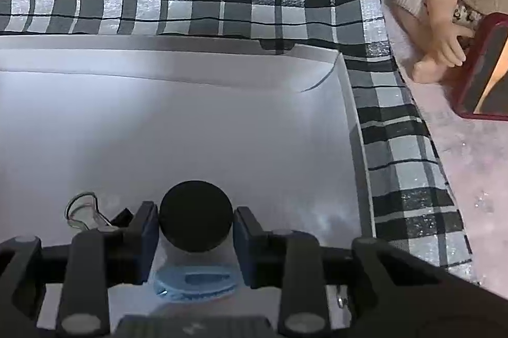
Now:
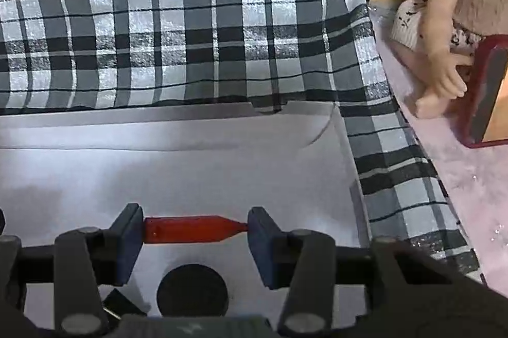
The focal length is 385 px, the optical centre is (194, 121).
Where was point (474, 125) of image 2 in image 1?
[468, 95]
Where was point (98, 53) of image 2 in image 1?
out of view
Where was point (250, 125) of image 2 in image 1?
[255, 63]
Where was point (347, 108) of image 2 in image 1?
[348, 61]
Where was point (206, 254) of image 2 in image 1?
hidden
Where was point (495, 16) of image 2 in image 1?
out of view
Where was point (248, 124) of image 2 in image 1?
[254, 62]
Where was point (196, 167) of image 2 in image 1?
[198, 99]
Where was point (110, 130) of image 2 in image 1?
[115, 55]
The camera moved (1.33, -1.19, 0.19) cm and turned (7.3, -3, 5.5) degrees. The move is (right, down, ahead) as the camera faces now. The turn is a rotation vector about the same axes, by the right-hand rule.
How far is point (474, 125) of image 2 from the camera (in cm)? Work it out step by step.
Match in image 1: (468, 95)
Lens distortion: too large to triangulate
Estimated depth ≈ 20.2 cm
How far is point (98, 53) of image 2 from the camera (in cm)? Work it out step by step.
Match in image 1: out of view, so can't triangulate
Estimated depth ≈ 29.5 cm
